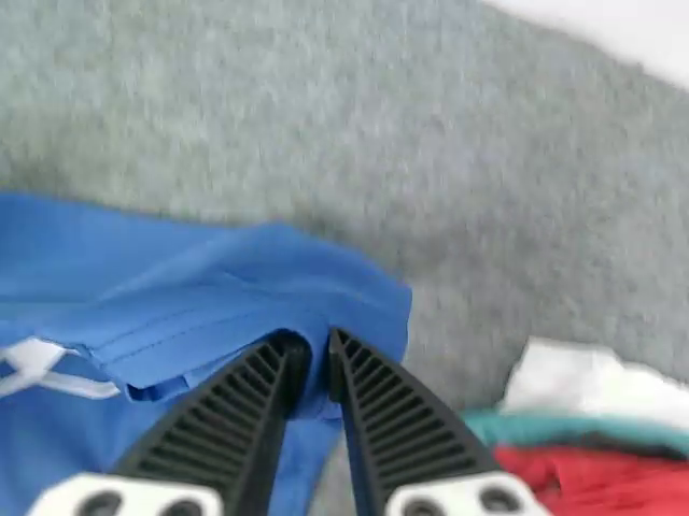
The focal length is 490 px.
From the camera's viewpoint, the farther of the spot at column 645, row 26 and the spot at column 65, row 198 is the spot at column 645, row 26.
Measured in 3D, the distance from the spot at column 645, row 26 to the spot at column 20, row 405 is 0.43 meters.
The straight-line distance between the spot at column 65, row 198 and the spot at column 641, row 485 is 0.33 meters.
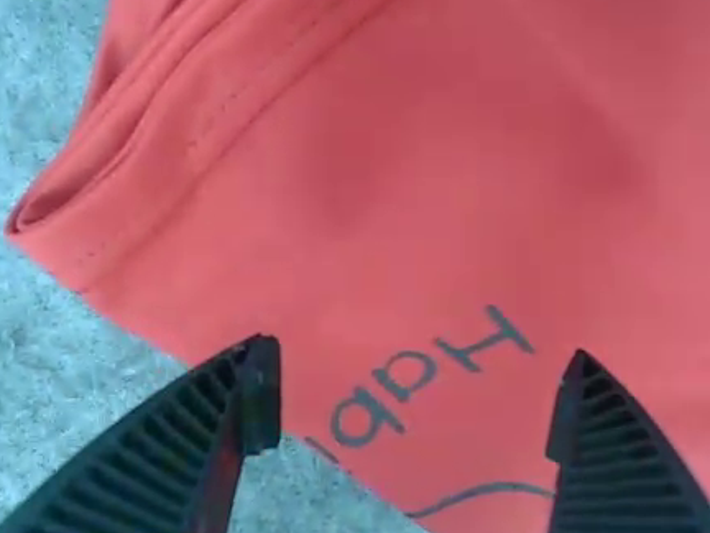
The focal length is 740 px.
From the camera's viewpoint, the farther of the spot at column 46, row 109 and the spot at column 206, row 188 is the spot at column 46, row 109.
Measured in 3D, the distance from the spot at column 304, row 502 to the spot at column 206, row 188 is 0.15 meters.
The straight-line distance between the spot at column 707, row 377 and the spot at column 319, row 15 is 0.12 meters.
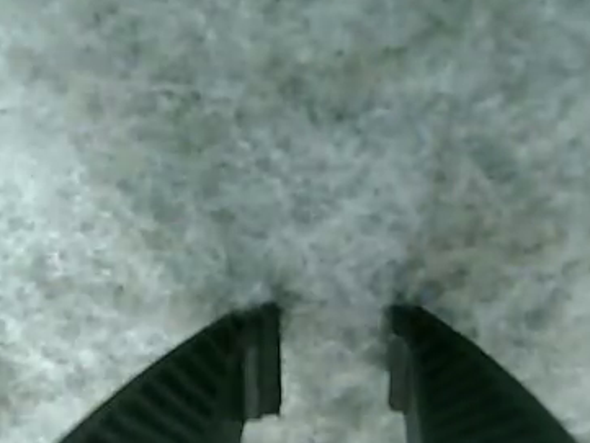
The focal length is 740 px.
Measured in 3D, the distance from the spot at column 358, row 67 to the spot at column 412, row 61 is 0.01 meters.
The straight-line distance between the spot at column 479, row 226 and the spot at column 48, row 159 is 0.08 meters.
